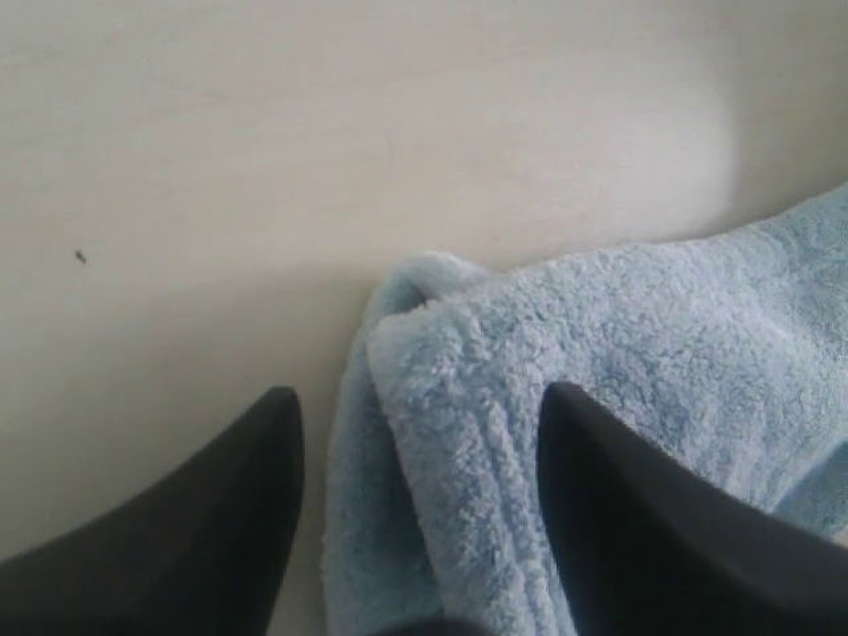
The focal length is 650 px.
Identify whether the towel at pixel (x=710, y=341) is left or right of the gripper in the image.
Right
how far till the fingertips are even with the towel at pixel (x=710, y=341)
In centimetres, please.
4 centimetres
